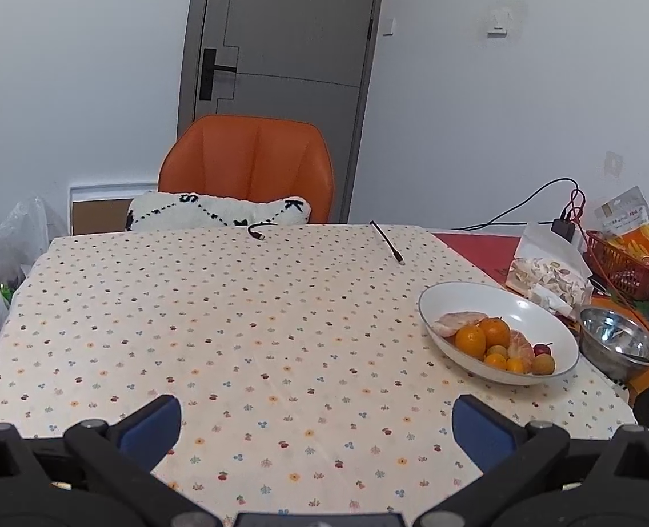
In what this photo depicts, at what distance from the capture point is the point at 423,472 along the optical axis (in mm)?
298

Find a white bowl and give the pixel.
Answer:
(460, 297)

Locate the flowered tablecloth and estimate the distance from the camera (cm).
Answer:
(232,328), 45.1 cm

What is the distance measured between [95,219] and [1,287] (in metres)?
0.504

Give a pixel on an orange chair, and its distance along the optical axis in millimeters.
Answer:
(245, 164), 1148 millimeters

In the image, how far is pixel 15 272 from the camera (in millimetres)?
1392

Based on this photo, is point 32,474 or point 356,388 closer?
point 32,474

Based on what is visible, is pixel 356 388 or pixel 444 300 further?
pixel 444 300

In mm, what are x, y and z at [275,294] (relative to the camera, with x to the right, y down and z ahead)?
(-62, 39, 534)

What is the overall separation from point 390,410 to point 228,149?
0.945 m

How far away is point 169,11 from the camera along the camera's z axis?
58.43 inches

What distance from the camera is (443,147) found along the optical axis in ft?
4.928

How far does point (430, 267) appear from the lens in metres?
0.688

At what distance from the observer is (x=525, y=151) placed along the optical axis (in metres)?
1.150

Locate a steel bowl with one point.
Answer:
(620, 342)

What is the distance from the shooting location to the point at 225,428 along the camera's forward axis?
0.316 m

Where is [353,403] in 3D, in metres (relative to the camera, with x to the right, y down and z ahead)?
(0.027, 0.124, 0.365)

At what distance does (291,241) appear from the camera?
27.88 inches

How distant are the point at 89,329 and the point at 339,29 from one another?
184.3 centimetres

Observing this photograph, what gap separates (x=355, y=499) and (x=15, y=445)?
25.4cm

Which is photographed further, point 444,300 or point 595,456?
point 444,300
